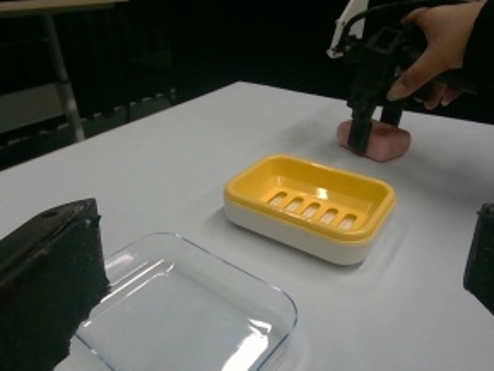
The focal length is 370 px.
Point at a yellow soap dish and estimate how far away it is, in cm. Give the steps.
Position in the image: (317, 206)
Edge pixels: (239, 174), (378, 230)
Apparent size = sqrt((378 - 239)^2 + (230 - 174)^2) = 150 px
Real size ≈ 12.9 cm
Depth = focal length * real size / apparent size = 370 * 12.9 / 150 = 31.8 cm
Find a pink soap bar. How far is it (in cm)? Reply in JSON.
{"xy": [388, 144], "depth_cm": 42.6}
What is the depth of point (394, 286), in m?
0.27
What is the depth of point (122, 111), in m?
2.48
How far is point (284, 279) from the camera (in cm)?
27.5
